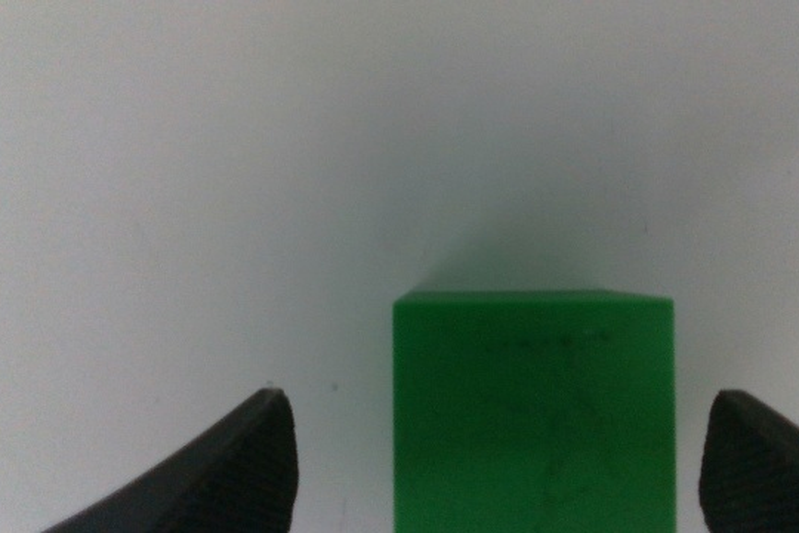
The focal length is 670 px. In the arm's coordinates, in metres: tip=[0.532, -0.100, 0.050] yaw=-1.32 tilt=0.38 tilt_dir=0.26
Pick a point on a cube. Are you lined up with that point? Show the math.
Cube: at (533, 407)
Spot straight below the gripper: (500, 443)
Error right in the picture ≈ 0.006 m
Error up in the picture ≈ 0.006 m
Picture right, in the arm's axes = (cos(yaw), sin(yaw)) = (cos(-1.32), sin(-1.32)) = (0.248, -0.969)
Picture up, in the arm's axes = (-sin(yaw), cos(yaw)) = (0.969, 0.248)
Move = error right × picture right + error up × picture up = 0.006 × (0.248, -0.969) + 0.006 × (0.969, 0.248) = (0.007, -0.004) m
Goal = tip + move = (0.532, -0.100) + (0.007, -0.004) = (0.539, -0.104) m
Distance to move = √(0.007² + (-0.004)²) = 0.008 m
Lined up (within 0.02 m)? 0.008 < 0.02, so yes
